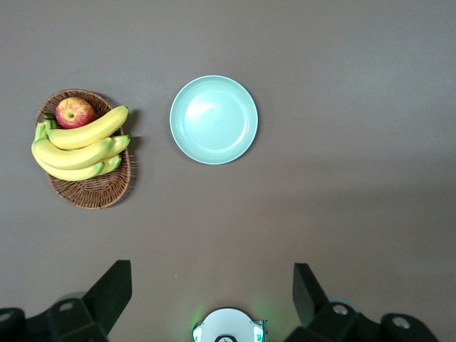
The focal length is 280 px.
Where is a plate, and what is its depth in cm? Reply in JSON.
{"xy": [214, 114], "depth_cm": 64.0}
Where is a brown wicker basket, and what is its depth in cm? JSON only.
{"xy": [97, 192], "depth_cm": 67.6}
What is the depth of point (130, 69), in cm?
62.9
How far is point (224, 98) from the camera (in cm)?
63.3
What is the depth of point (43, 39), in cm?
62.0
